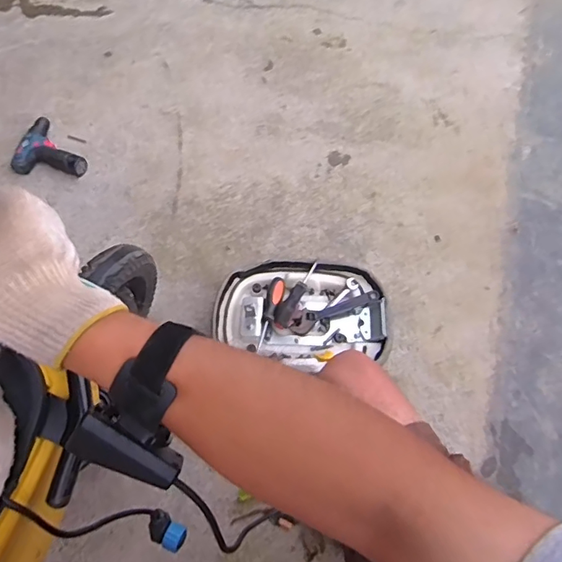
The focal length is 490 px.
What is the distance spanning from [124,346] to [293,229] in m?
0.971

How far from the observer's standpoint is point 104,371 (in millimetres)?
287

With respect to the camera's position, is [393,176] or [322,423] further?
[393,176]

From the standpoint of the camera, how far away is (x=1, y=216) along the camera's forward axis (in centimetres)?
28.0

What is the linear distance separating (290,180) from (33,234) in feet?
3.487

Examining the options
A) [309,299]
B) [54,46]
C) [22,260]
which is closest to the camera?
[22,260]

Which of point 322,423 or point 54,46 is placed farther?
point 54,46

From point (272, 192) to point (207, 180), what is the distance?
0.569 feet

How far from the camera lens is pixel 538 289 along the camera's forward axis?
1.169m

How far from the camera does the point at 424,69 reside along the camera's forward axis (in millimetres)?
1518

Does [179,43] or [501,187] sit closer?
[501,187]

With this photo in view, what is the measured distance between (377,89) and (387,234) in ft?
1.784

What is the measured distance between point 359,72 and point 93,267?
3.731 ft

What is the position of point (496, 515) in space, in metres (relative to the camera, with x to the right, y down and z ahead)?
(0.101, 0.110, 0.228)

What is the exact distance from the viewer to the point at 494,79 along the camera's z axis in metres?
1.473

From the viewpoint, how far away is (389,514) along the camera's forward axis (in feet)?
0.790

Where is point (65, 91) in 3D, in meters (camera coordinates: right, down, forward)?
(-0.638, -0.561, 1.433)

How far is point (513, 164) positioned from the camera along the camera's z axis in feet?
4.462

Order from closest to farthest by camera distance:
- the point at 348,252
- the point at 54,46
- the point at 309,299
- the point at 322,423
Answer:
the point at 322,423, the point at 309,299, the point at 348,252, the point at 54,46

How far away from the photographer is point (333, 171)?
4.333 feet

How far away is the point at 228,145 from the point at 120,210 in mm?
352

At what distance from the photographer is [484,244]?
1.271 meters

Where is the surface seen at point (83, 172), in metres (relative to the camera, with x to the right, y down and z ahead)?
(-0.522, -0.287, 1.281)
